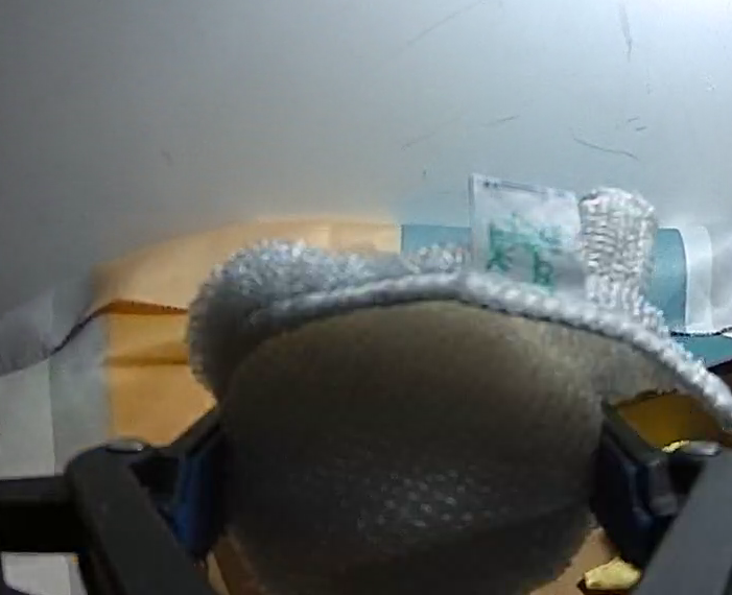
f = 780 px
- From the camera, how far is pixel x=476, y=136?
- 56.4 centimeters.
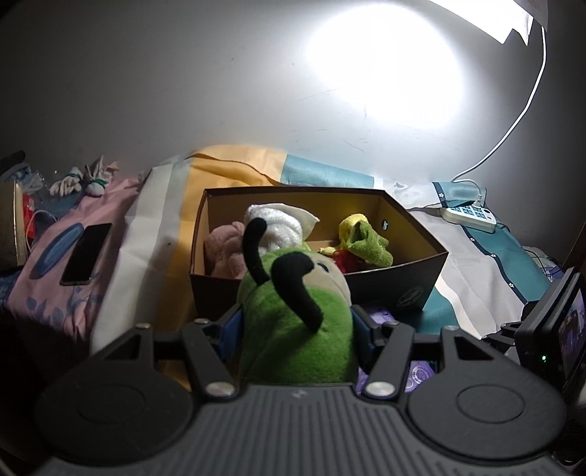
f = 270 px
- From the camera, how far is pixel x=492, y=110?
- 60.1 centimeters.
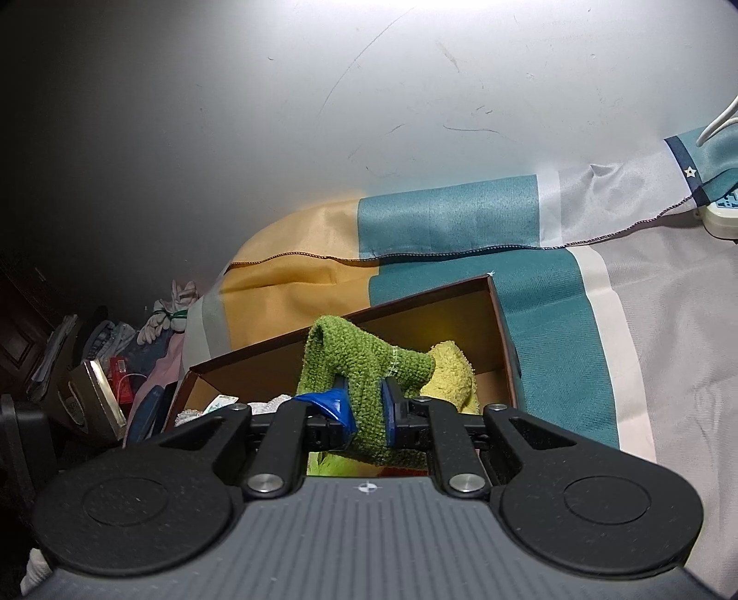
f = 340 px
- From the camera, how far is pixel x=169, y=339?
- 71.1 centimeters.
